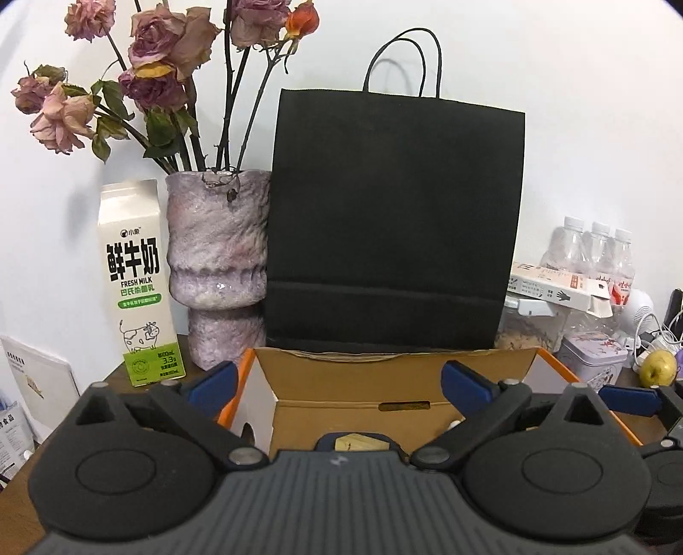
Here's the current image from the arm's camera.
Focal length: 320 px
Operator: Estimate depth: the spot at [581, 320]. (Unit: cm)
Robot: I'd say 38.2cm.
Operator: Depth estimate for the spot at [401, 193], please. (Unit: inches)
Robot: Somewhere near 11.6in.
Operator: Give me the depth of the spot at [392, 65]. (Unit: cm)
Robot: 34.7cm.
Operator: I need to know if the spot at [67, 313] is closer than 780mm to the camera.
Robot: Yes
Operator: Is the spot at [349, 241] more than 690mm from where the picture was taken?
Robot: No
